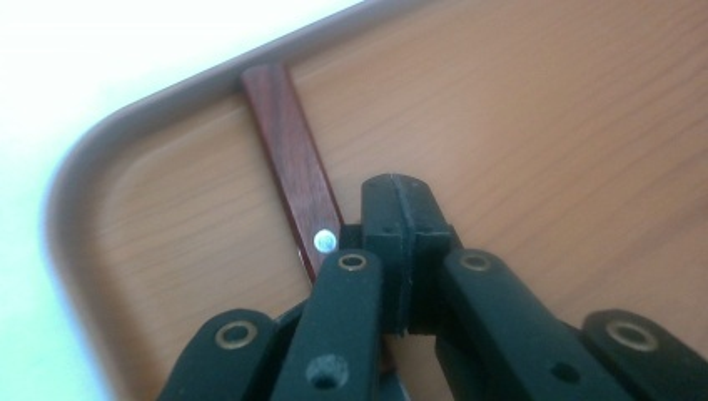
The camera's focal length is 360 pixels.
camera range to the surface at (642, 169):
14.0 centimetres.
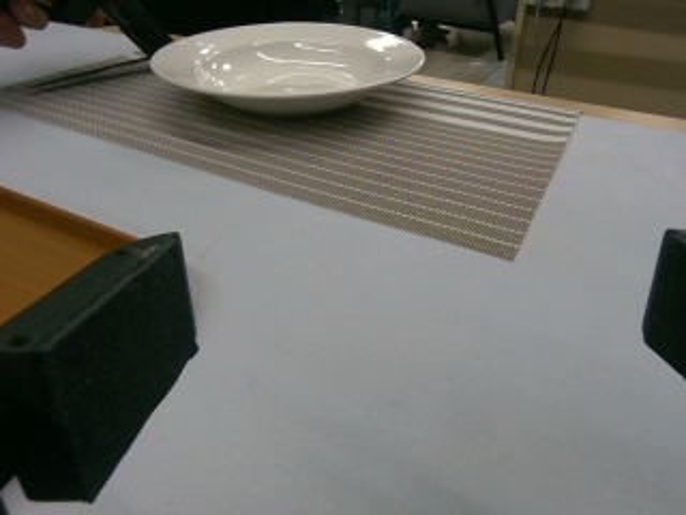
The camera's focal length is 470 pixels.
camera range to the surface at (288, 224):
24.8 centimetres.
